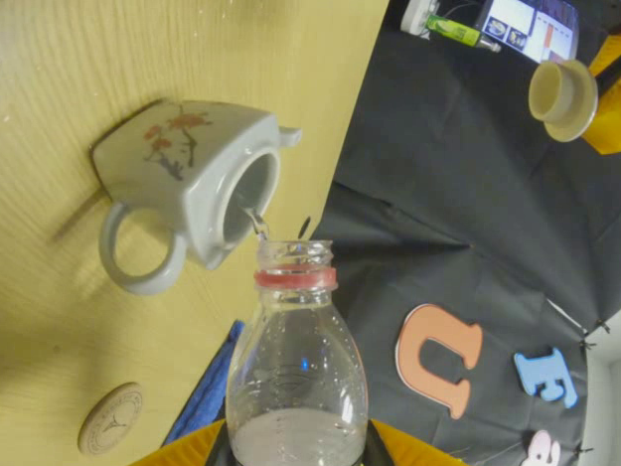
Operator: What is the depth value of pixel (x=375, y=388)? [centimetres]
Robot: Somewhere near 64.5 cm.
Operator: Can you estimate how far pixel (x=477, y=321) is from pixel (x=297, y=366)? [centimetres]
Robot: Estimated: 84.3 cm.
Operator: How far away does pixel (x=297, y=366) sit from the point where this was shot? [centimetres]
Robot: About 9.9 cm.
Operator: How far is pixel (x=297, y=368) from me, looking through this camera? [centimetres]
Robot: 9.9 cm.
